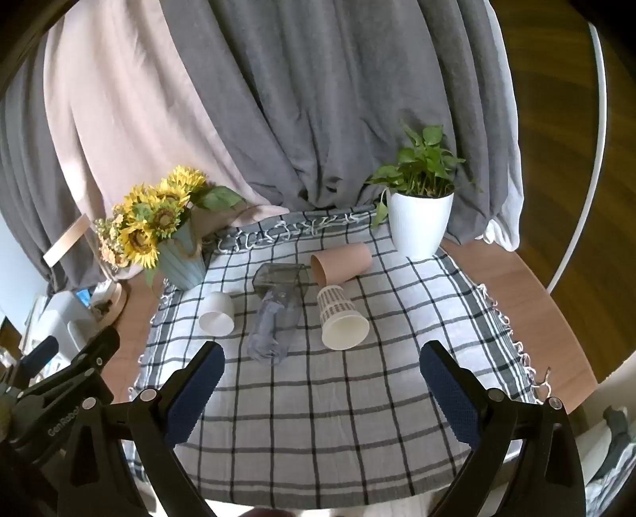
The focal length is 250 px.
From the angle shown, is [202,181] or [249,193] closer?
[202,181]

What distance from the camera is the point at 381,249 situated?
0.54 meters

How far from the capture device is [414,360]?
0.34m

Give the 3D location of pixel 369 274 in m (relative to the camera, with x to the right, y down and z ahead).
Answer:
(0.099, 0.004, 0.493)

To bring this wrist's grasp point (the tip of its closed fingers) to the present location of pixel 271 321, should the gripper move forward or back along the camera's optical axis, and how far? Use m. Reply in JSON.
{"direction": "forward", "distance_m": 0.228}

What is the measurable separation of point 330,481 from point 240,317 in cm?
33.6

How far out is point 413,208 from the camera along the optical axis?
412 mm

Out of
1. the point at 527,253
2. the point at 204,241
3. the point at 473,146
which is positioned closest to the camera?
the point at 473,146

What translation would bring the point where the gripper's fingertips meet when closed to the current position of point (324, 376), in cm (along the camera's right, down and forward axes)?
(0.4, 12.1, 21.6)

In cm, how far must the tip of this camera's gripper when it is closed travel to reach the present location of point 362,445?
23.6

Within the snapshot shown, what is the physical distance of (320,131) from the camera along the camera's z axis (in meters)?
0.46

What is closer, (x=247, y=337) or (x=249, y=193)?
(x=247, y=337)

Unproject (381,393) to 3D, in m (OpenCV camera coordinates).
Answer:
(0.086, 0.173, 0.311)

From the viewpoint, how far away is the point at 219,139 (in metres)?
0.52

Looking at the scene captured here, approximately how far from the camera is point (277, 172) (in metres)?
0.53

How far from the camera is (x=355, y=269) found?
1.519ft

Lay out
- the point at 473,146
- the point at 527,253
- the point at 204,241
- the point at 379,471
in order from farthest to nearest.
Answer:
the point at 204,241, the point at 527,253, the point at 473,146, the point at 379,471

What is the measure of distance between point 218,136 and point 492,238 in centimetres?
73.8

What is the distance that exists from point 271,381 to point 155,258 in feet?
0.98

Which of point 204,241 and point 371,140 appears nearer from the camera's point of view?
point 371,140

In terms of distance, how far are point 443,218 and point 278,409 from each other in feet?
1.46

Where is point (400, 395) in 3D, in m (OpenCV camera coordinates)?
(0.111, 0.175, 0.303)

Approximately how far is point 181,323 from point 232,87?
0.51 m

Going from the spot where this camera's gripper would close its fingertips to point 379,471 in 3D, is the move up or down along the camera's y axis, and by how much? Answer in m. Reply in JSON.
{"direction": "down", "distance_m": 0.215}

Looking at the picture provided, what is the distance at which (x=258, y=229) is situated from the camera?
2.092ft

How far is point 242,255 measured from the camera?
23.87 inches

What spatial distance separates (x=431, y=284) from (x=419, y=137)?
1.020ft
